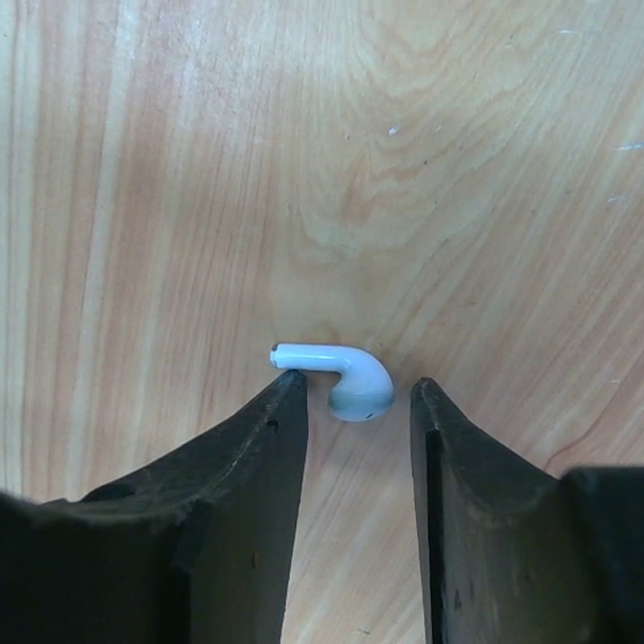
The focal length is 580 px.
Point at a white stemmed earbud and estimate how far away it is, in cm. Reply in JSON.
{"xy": [358, 395], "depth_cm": 14.7}
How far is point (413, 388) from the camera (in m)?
0.14
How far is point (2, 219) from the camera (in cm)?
13.1
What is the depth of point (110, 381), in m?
0.15
